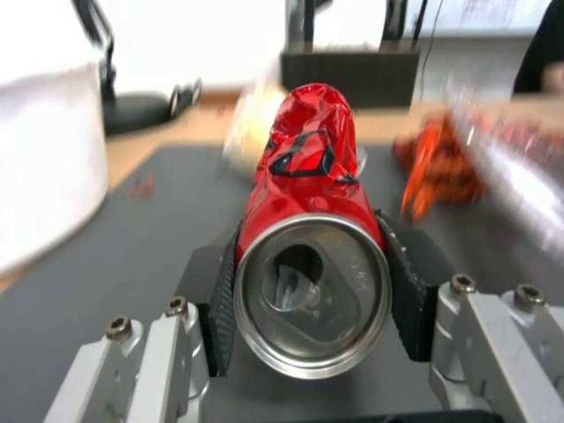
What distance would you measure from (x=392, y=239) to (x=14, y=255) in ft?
0.737

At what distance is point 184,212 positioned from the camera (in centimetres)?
23.9

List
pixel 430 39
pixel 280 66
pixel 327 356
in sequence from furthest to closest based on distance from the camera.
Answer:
pixel 430 39
pixel 280 66
pixel 327 356

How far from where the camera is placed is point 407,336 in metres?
0.089

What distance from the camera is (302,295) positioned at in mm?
105

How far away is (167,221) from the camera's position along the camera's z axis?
0.228 metres

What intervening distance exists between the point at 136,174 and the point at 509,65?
10.151 ft

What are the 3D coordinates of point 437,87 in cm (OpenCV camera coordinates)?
(137.0, -84.5, 249.8)

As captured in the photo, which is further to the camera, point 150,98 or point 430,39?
point 430,39

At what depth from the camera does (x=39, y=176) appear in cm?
17.9

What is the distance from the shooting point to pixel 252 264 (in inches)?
3.95

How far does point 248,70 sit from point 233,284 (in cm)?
50.7

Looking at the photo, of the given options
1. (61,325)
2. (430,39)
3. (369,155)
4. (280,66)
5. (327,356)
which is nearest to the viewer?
(327,356)

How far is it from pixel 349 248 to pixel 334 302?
1.7cm

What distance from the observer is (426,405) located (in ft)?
0.395

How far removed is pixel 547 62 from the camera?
1.478 m

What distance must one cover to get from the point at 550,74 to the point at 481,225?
6.025 feet

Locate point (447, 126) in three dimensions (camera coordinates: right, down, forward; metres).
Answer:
(0.155, -0.063, 0.265)

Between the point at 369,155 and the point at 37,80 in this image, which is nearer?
the point at 37,80

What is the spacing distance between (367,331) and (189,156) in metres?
0.286

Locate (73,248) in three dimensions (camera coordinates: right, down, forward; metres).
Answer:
(-0.149, 0.018, 0.203)

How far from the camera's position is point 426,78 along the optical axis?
248.0 cm

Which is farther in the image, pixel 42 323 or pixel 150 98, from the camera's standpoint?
pixel 150 98
